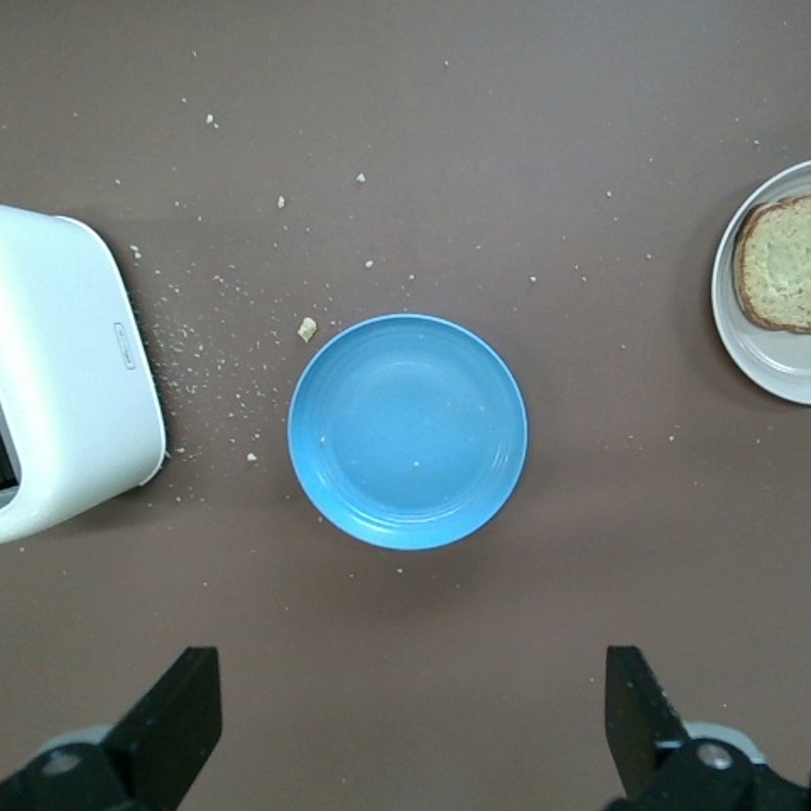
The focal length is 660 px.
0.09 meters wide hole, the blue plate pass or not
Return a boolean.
False
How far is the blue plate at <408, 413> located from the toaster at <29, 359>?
0.275 meters.
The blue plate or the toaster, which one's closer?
The toaster.
